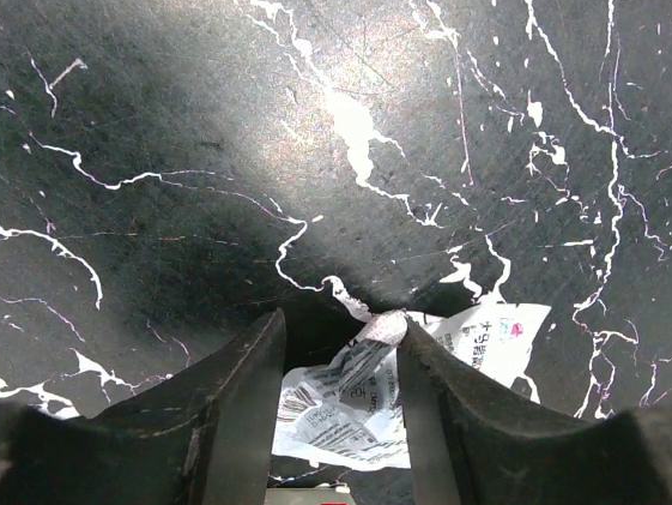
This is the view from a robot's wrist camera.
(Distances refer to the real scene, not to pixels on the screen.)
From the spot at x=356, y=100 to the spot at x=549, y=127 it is 0.077 m.
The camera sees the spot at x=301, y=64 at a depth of 0.124 m.
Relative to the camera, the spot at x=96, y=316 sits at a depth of 0.128 m.
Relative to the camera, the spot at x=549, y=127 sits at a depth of 0.166 m.
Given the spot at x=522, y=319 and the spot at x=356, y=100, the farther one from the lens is the spot at x=522, y=319.
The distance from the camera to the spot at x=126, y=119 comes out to 0.113 m.
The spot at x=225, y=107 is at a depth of 0.121 m.
